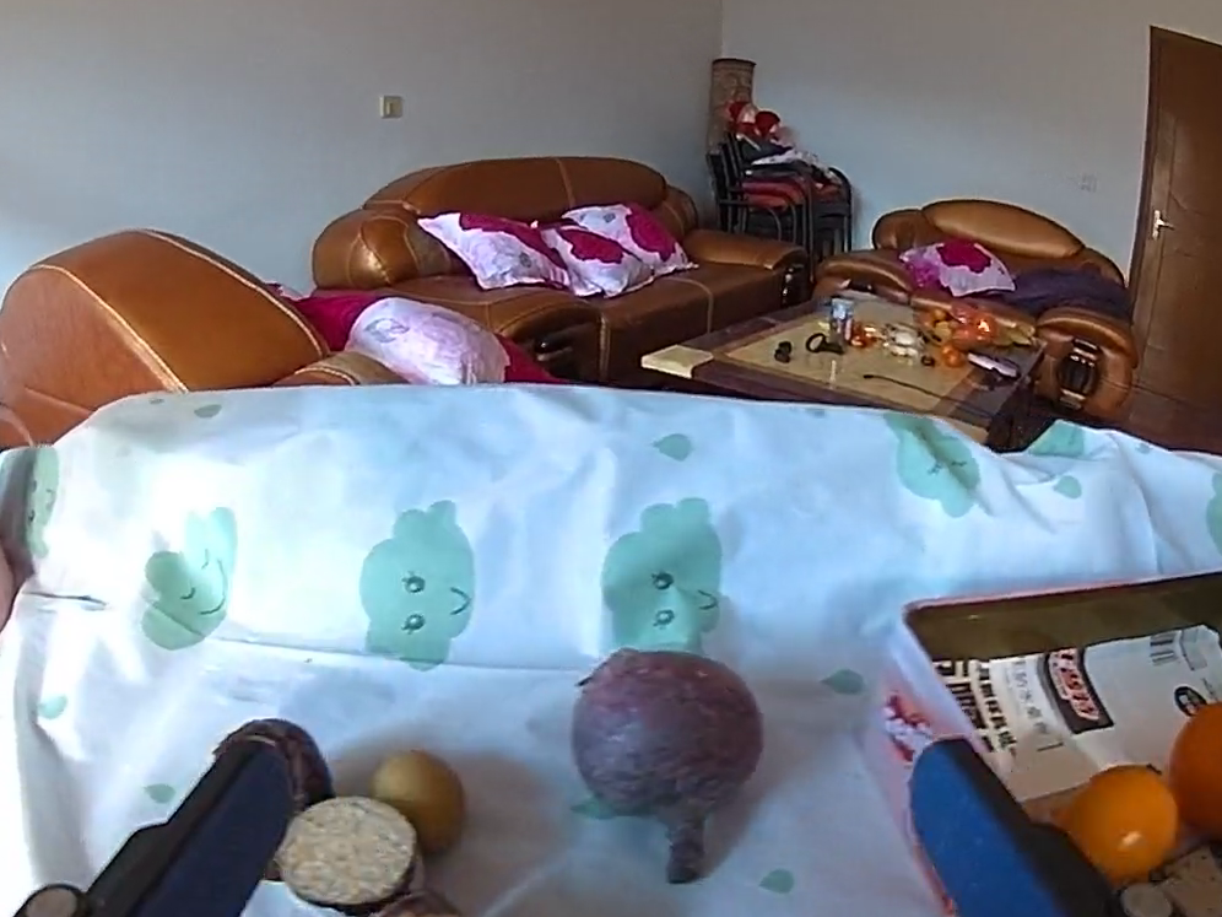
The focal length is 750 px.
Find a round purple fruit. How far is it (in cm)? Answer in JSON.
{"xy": [665, 755], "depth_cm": 17.6}
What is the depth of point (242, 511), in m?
0.277
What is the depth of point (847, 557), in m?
0.270
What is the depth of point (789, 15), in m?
3.606
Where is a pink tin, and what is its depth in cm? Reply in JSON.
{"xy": [1110, 608], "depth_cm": 23.1}
